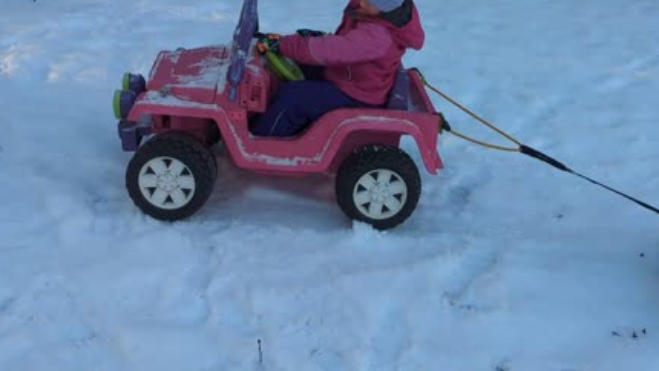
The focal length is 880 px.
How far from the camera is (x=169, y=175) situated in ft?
11.6

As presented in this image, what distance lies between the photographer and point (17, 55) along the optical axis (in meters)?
5.24

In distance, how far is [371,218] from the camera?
359 cm

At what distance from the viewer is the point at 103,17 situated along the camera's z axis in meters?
6.06

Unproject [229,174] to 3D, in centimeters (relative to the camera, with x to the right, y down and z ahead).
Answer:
(-45, -5, 400)

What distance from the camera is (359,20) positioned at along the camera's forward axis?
144 inches

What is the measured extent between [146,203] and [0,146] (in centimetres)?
103

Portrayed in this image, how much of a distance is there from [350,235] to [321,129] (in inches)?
17.5

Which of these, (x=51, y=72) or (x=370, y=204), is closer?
(x=370, y=204)

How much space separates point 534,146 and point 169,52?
1903mm

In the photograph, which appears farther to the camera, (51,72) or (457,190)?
(51,72)

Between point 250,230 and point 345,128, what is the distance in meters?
0.56

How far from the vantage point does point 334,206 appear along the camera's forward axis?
12.5 feet

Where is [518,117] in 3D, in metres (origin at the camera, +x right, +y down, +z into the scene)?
(1.05, -0.38, 4.84)

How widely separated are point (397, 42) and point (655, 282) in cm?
142

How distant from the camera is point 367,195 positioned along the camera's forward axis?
357 centimetres

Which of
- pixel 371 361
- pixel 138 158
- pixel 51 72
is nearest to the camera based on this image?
pixel 371 361

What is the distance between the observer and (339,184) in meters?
3.56

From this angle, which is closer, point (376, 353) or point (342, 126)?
point (376, 353)

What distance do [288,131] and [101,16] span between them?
9.68 feet

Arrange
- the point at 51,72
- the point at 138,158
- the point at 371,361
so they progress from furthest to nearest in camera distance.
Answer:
the point at 51,72
the point at 138,158
the point at 371,361

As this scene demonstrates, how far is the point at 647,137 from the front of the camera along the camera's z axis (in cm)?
462

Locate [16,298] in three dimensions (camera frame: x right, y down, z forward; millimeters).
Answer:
(-1070, 384, 3081)
